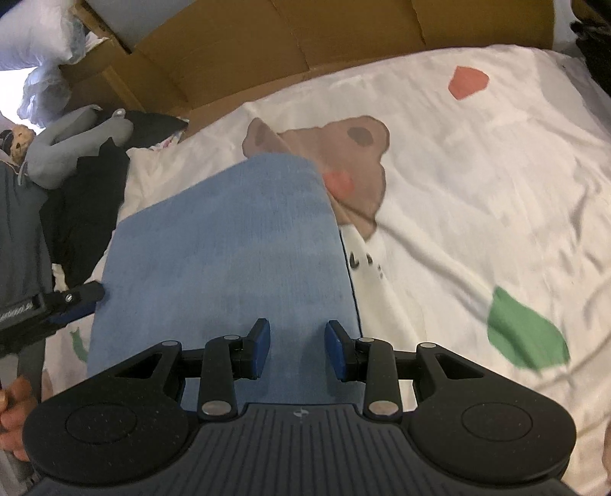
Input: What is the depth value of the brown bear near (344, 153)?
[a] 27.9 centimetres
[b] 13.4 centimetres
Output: a
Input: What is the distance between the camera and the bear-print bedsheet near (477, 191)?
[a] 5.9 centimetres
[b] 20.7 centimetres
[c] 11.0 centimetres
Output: b
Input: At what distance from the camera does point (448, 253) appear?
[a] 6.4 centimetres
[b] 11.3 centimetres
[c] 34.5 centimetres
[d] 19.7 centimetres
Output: d
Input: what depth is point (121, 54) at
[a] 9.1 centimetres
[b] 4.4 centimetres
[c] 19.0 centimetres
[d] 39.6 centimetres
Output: d
